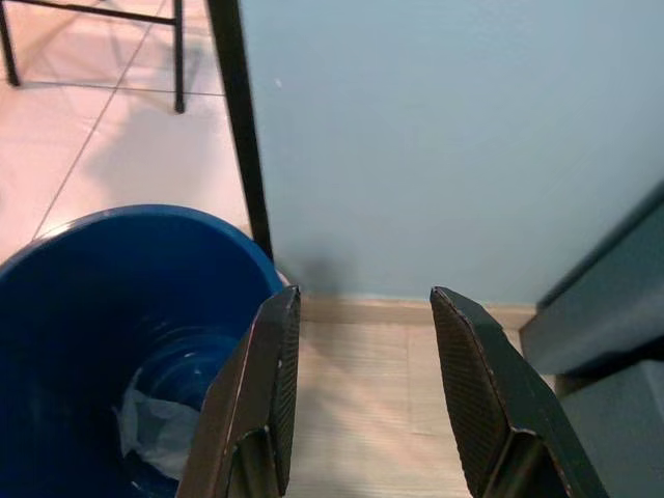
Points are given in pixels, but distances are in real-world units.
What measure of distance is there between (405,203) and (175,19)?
0.730m

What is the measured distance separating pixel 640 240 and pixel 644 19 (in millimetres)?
242

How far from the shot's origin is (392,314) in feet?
2.315

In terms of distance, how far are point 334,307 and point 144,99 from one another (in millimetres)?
716

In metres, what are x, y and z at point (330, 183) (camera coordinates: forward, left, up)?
(0.456, 0.003, 0.068)

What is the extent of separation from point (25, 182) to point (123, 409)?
0.560 meters

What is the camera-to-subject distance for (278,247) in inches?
22.28

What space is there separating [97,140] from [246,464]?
103.1 cm

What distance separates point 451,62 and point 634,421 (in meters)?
0.462

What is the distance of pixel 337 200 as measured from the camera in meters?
0.480

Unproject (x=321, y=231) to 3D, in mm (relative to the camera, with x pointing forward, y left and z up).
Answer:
(532, 15, 17)

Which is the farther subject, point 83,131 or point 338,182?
point 83,131

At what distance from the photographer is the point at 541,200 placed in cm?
46.1

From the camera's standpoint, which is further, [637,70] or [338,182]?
[338,182]

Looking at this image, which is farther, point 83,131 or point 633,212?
point 83,131

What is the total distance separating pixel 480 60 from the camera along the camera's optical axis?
32.8cm

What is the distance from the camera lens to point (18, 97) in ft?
3.205

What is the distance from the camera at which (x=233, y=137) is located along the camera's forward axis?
0.410m

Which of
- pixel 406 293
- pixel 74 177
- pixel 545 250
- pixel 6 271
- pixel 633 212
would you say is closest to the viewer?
pixel 6 271

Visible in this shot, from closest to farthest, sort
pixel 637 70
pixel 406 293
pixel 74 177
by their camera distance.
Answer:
1. pixel 637 70
2. pixel 406 293
3. pixel 74 177

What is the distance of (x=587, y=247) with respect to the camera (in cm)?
53.2

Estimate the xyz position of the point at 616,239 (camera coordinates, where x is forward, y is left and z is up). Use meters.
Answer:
(0.511, -0.349, 0.008)

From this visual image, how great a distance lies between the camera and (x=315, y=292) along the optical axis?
2.209 feet
